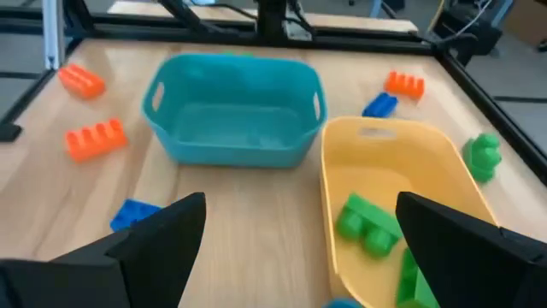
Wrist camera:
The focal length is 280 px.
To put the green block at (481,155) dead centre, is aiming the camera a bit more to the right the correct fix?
yes
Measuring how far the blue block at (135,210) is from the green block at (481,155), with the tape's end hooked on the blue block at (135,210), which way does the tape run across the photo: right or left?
right
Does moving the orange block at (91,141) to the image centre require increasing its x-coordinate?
yes
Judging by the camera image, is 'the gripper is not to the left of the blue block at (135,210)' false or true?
true
